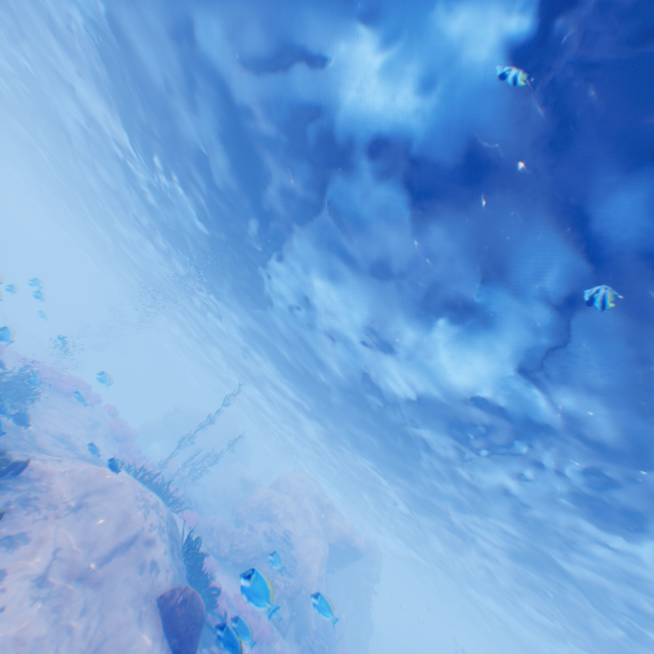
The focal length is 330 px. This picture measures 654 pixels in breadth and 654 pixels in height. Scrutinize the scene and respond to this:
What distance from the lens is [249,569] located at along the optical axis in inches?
231

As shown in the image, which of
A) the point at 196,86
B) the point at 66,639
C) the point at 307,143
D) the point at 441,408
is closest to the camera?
the point at 66,639

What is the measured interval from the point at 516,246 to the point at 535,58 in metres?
3.54

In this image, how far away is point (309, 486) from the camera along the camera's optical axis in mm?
30031

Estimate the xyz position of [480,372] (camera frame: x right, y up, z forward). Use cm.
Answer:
(526, -155, 1118)

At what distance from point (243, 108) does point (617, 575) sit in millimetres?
23159

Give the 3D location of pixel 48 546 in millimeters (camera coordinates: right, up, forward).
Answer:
(-6180, -4865, 7258)

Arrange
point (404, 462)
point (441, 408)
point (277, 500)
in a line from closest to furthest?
point (441, 408) < point (404, 462) < point (277, 500)

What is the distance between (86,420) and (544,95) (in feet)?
84.3

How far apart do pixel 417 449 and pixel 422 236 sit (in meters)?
13.6

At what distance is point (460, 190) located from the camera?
766 cm

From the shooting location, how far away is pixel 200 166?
14.2 metres

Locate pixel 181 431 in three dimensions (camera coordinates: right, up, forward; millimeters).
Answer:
(-17437, -12542, 39156)

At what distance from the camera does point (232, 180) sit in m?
13.3

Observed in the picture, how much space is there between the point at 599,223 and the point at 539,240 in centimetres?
108

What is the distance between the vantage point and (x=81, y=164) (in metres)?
24.6

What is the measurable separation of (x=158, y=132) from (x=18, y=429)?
44.5 feet

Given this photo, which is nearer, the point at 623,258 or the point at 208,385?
the point at 623,258

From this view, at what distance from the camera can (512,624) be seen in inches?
1179

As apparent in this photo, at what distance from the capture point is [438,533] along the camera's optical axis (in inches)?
1043

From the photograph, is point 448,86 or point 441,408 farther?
point 441,408

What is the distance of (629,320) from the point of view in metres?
7.11

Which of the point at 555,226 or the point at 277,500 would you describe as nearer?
the point at 555,226
